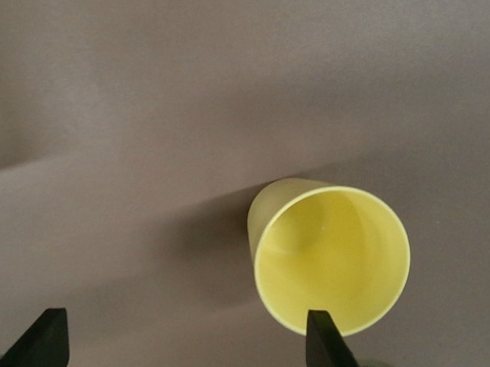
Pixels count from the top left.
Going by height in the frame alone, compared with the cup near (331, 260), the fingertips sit lower.
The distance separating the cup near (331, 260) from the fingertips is 12 cm.
